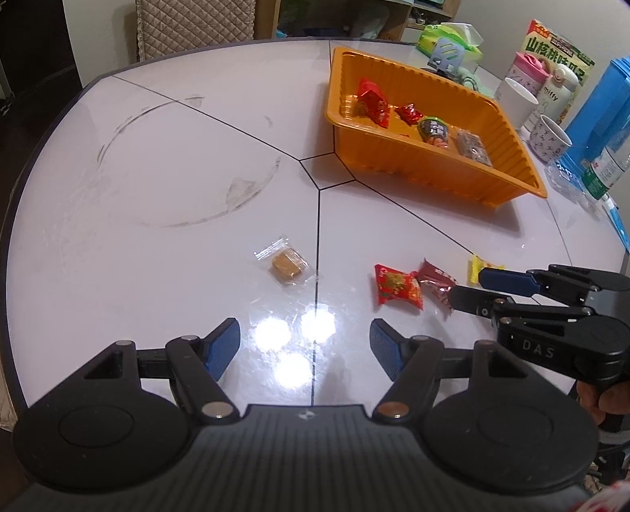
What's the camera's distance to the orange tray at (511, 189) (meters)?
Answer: about 0.292 meters
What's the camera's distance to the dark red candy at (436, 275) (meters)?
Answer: about 0.252 meters
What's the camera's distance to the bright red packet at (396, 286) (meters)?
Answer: about 0.234 meters
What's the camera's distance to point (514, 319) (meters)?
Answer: about 0.145 meters
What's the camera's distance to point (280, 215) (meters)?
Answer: about 0.271 meters
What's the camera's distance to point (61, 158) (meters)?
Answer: about 0.259 meters
